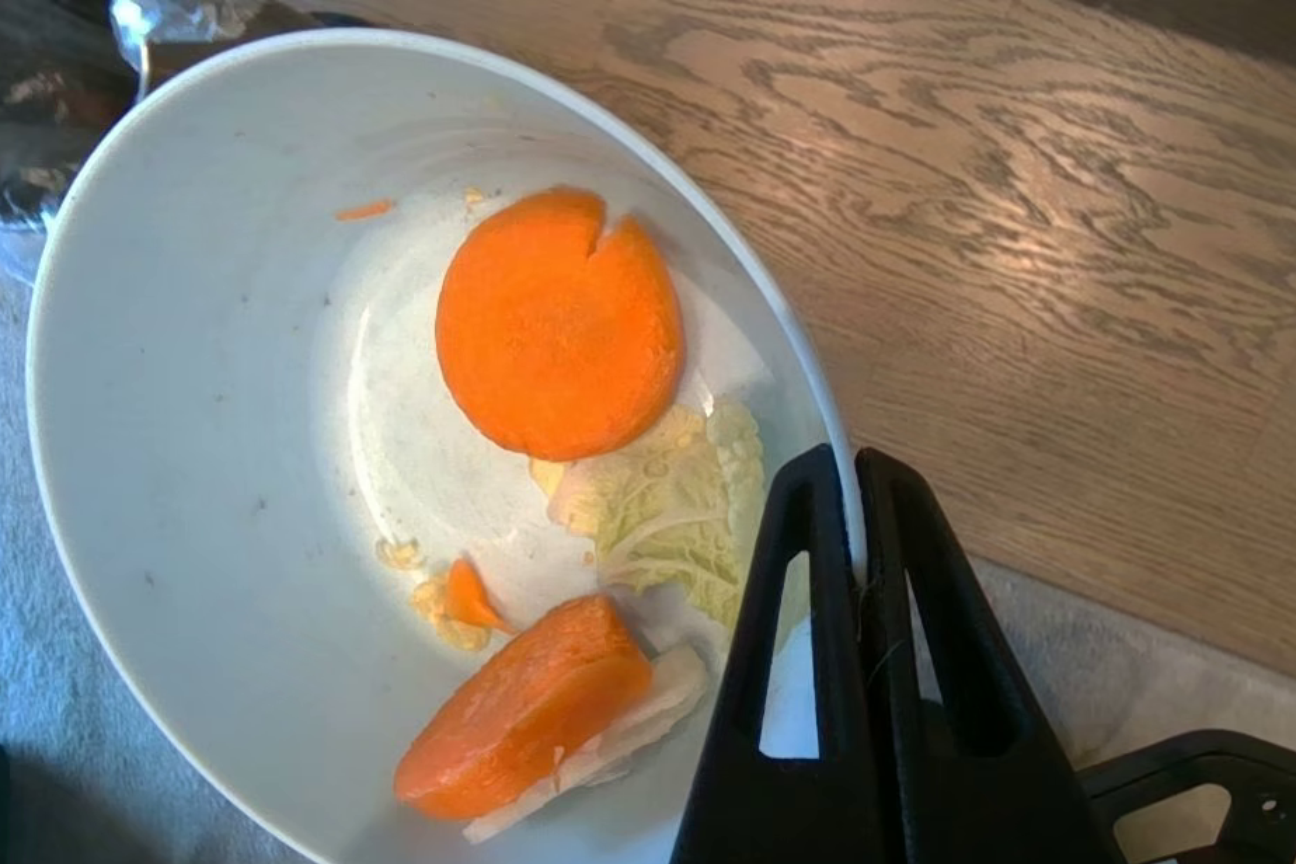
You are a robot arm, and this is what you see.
Depth-wise, which is further back, the small round white ceramic dish or the liner?
liner
How wide does the scraps measure (millimetres)? Roughly is fine. Number only.
41
the depth at the scraps (millimetres)? Roughly is fine. Number only.
142
